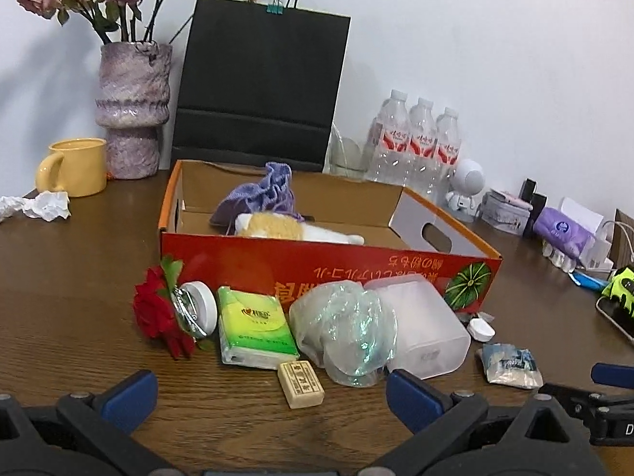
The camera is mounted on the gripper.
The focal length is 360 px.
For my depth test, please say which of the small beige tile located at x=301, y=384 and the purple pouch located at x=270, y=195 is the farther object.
The purple pouch.
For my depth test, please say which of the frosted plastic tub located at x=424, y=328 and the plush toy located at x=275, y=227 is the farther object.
The plush toy.
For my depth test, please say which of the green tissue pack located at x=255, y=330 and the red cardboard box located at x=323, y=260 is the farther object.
The red cardboard box.
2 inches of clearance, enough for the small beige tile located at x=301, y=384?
Yes.
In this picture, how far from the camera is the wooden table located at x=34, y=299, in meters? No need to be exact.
0.27 meters.
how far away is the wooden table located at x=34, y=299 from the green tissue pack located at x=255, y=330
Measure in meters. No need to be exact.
0.20 meters.
